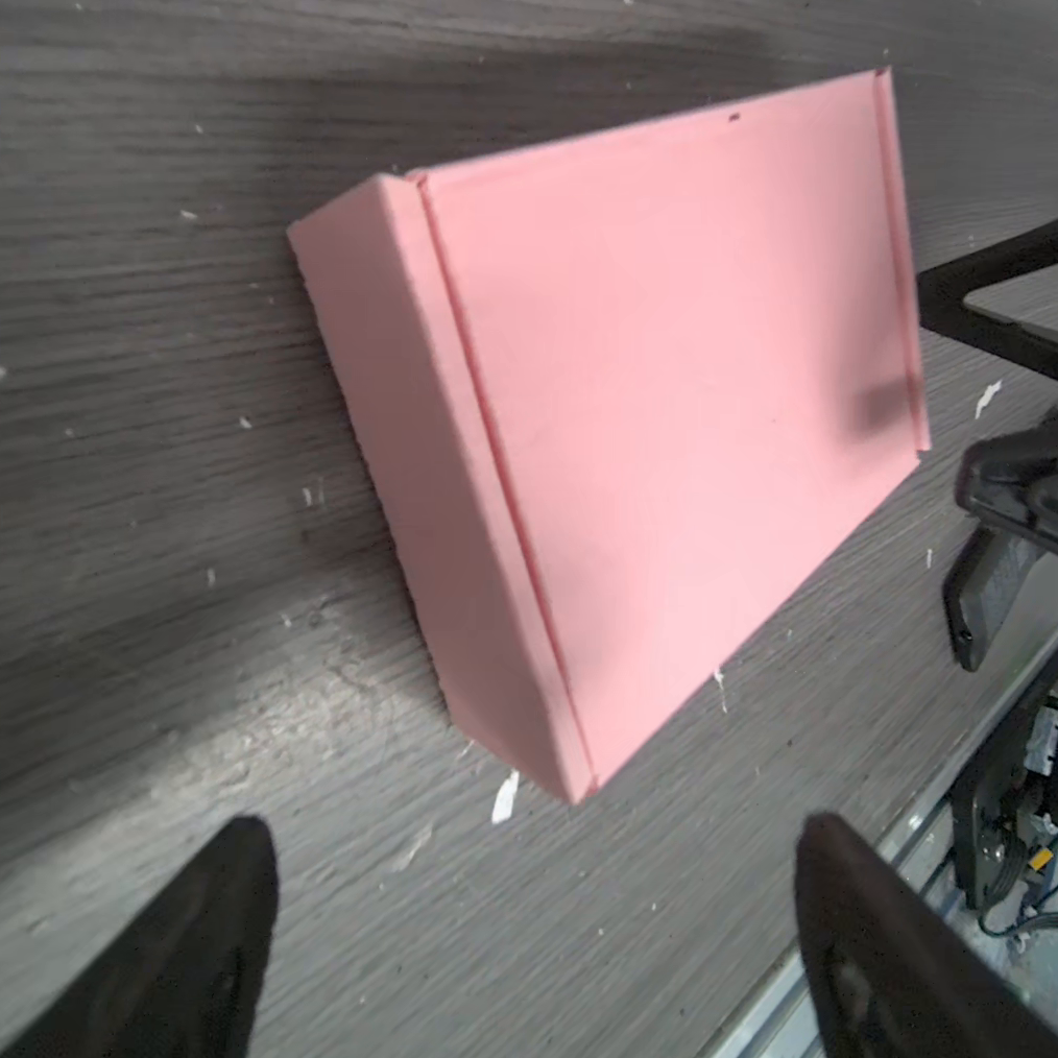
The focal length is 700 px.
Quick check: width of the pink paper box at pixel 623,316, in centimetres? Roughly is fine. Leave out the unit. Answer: 10
